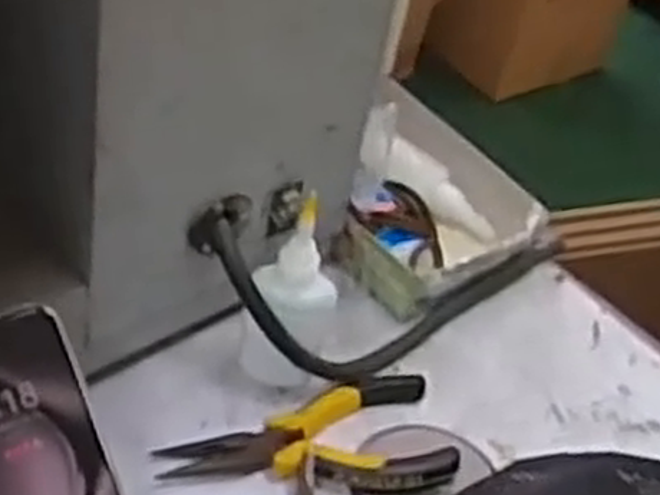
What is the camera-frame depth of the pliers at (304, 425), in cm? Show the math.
Edge pixels: (151, 454), (460, 454)
True span across the line of sight ≈ 16.5 cm
Apparent span = 460 - 151 = 309 px
Focal length ≈ 1140 px
Distance = focal length × true span / apparent span = 1140 × 16.5 / 309 = 60.9 cm
